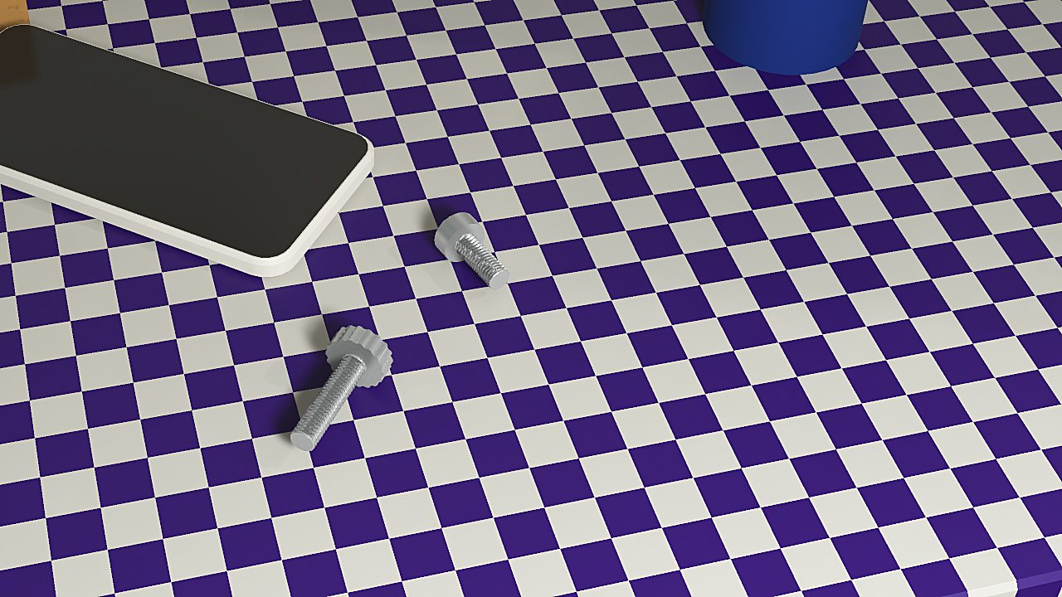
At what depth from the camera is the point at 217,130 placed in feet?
2.00

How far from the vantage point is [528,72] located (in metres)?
0.66

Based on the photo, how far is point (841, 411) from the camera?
1.785 feet

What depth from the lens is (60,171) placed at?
0.59 meters

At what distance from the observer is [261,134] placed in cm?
60.9

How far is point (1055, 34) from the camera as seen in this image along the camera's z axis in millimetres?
690

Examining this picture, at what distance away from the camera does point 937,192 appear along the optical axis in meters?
0.62

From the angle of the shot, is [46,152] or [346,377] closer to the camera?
[346,377]

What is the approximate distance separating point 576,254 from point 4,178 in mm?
190

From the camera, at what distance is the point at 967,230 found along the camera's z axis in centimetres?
60.6

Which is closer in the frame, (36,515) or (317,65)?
(36,515)

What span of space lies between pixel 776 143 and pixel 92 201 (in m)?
0.24

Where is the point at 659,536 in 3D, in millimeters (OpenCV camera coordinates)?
(36, 67, 506)

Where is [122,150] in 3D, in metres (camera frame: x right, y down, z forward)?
(-0.136, -0.049, 0.599)

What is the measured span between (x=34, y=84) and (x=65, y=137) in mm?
32

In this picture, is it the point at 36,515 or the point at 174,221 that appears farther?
the point at 174,221

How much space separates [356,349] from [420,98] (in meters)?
0.14
